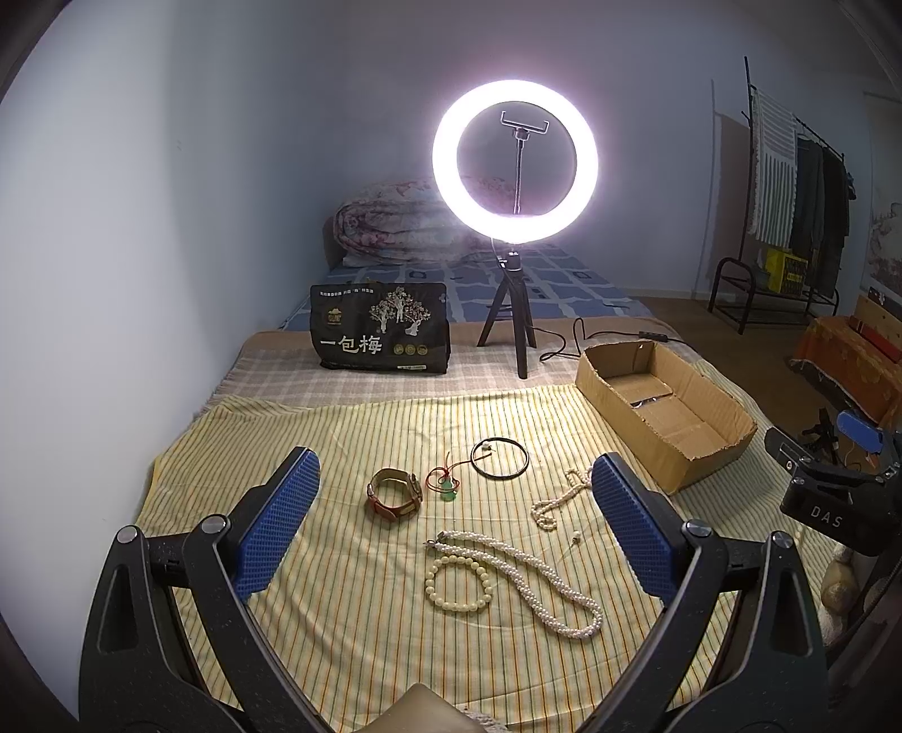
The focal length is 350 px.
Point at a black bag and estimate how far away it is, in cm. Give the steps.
Pixel: (377, 327)
Opposite edges: (379, 370), (380, 282)
Size in the image = √((380 - 379)² + (370 - 282)²) = 88 px
Actual size ≈ 14.5 cm
Distance from the camera = focal length × actual size / size in the image = 350 × 14.5 / 88 = 57.7 cm
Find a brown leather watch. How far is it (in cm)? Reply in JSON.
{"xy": [389, 474], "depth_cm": 36.9}
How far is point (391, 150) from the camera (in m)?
1.405
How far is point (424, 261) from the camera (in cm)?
127.7
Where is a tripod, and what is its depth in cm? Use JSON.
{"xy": [512, 286], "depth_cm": 55.5}
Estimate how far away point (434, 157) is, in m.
0.436
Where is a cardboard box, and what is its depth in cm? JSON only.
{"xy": [675, 418], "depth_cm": 43.8}
